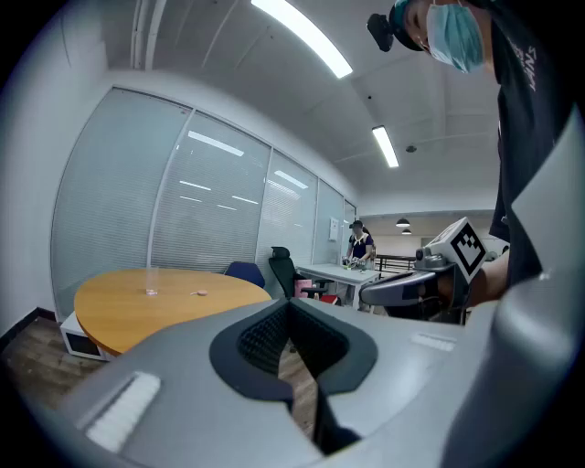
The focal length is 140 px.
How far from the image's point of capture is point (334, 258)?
284.9cm

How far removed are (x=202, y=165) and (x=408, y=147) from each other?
3867 millimetres

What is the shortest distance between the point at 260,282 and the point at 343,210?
2609 mm

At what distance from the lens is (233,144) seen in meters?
1.40

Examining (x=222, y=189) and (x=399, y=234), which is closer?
(x=222, y=189)

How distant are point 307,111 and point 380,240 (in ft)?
14.58

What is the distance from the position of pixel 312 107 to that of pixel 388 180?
2.85 m

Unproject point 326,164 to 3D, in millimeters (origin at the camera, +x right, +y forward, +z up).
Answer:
(779, 2715, 1438)

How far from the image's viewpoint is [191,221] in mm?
1155

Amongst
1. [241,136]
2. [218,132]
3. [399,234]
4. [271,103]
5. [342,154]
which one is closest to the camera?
[218,132]

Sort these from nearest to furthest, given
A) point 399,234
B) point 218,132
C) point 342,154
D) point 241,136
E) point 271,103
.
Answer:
point 218,132
point 241,136
point 271,103
point 342,154
point 399,234

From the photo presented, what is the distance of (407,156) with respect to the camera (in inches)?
97.87

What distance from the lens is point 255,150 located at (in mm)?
1597

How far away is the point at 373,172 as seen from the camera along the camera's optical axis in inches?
132.22

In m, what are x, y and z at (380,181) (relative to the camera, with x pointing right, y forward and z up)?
(2.626, 3.456, 1.454)

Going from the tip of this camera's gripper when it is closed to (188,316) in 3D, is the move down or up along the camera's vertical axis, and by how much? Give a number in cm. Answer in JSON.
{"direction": "down", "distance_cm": 24.9}

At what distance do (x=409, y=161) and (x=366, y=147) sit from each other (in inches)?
50.45

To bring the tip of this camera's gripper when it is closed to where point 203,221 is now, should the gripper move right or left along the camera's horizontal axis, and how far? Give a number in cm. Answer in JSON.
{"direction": "left", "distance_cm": 86.4}

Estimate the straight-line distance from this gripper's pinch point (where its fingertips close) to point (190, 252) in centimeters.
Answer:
141.8

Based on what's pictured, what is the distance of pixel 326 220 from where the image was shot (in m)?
2.65

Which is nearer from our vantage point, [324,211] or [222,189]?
[222,189]

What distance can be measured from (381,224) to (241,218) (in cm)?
451.7

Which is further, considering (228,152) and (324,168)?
(324,168)

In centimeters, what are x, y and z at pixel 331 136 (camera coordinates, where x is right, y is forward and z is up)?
(89.0, 257.6, 205.4)

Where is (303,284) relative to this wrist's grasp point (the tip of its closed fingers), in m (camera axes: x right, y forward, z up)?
(0.139, 1.408, -0.560)

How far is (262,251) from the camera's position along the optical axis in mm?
1674

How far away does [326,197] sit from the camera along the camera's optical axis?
2.67 meters
